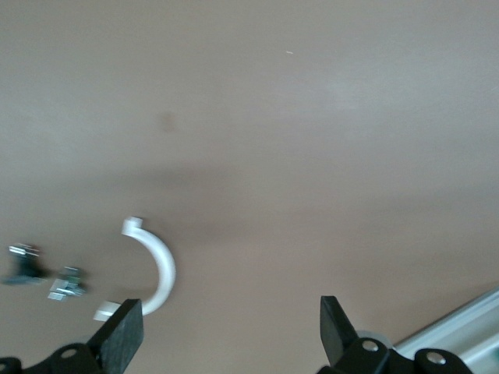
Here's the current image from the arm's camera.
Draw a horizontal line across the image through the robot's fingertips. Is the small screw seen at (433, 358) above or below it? Below.
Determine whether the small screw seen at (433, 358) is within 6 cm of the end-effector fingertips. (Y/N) N.
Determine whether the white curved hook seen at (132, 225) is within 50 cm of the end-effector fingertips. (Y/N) Y.
